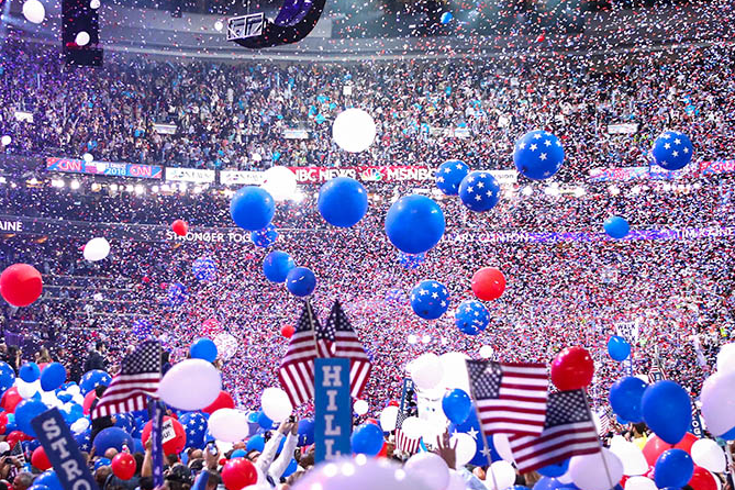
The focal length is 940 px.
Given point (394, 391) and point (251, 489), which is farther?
point (394, 391)

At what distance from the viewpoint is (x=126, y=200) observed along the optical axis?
25.8m

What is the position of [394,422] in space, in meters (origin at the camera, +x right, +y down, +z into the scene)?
(0.30, 1.95, 10.22)

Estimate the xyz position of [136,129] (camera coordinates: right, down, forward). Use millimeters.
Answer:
(-6517, -3269, 26313)

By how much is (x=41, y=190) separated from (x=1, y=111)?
2405 mm

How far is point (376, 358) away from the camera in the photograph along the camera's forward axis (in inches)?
837

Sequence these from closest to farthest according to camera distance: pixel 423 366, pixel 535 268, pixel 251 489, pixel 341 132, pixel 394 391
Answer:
pixel 251 489 < pixel 423 366 < pixel 341 132 < pixel 394 391 < pixel 535 268

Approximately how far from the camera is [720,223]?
23588 mm

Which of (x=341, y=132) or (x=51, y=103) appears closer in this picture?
(x=341, y=132)

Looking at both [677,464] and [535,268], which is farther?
[535,268]

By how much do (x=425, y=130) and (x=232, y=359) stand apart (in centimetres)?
873

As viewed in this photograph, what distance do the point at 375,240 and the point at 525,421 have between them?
20.9 m

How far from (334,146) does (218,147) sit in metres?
3.37

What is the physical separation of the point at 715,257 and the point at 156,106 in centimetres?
1552

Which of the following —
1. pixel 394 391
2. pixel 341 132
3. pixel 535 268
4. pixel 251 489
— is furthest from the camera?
pixel 535 268

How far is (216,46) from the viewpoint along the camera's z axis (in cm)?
2725

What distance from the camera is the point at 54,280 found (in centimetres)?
2358

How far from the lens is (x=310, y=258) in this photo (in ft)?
83.2

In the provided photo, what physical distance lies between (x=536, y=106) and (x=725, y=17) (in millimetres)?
4915

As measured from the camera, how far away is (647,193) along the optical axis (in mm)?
24755

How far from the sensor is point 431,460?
15.5ft

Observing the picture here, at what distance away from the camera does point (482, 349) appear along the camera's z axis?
52.5ft

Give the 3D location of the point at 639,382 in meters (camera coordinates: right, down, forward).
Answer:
(1.53, 0.78, 5.34)
